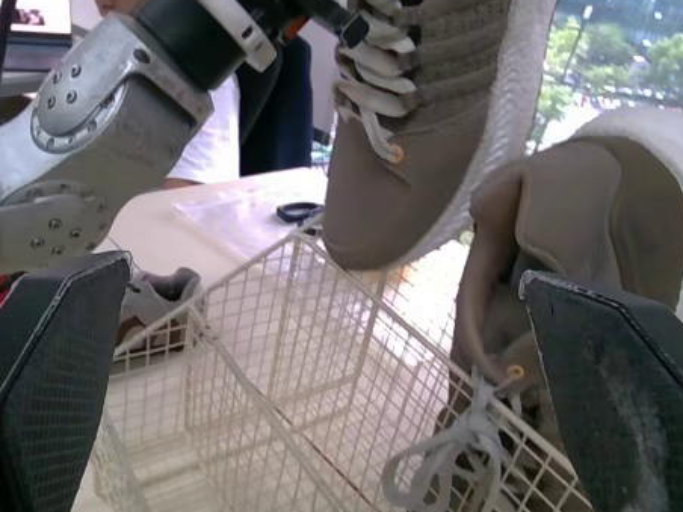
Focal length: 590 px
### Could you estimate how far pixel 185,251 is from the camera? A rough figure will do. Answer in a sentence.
The depth is 65 centimetres.

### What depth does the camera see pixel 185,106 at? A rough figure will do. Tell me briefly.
Around 23 centimetres.

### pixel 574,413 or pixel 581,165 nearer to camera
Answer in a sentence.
Pixel 574,413 is closer to the camera.

